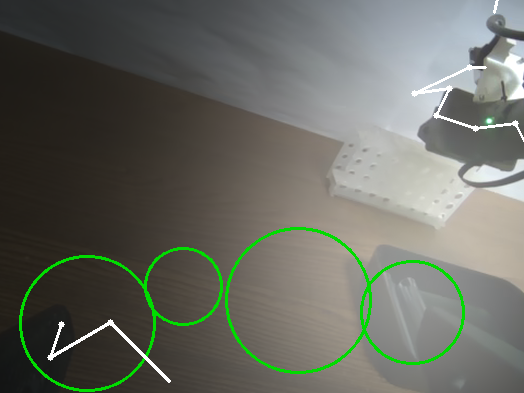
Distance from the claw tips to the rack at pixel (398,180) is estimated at 43.1 cm.
